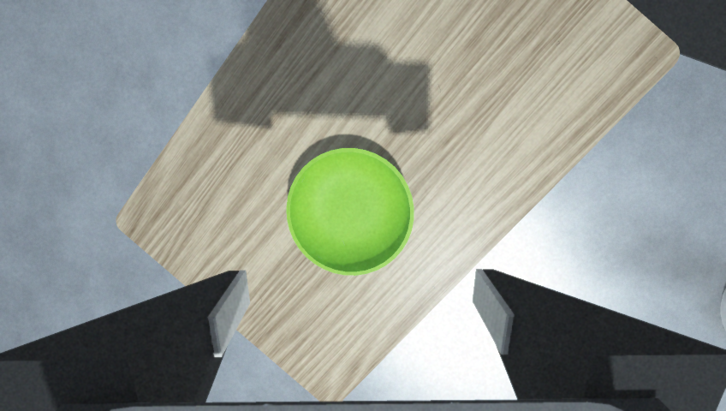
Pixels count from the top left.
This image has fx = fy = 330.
1. How far do I shift left or right to line up with the bowl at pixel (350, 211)?
Left 0.8 centimetres.
2. What is the Euclidean distance from the gripper fingertips to the spot at pixel (142, 176)?
Roughly 27.1 centimetres.
3. How much do the fingers need to go left or right to get in line with the spot at pixel (20, 140)?
Left 31.4 centimetres.
4. What side-to-side motion aligns the claw with the spot at pixel (50, 331)?
Left 31.2 centimetres.
5. How far does the hand need to go straight ahead to be even with the bowl?
Roughly 15.4 centimetres.
6. how far in front of the tool tip is the spot at pixel (20, 140), along the approach
Roughly 20.6 centimetres.
